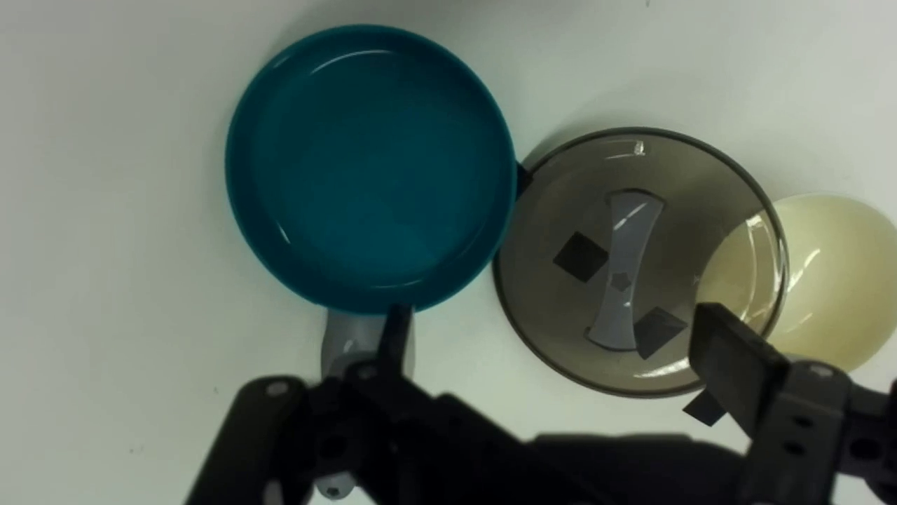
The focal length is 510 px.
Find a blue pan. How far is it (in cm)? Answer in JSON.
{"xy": [372, 165], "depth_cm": 22.1}
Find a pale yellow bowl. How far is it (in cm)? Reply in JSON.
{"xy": [836, 325], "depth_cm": 21.8}
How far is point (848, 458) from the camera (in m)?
0.113
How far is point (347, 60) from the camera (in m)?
0.205
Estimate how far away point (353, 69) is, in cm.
20.7
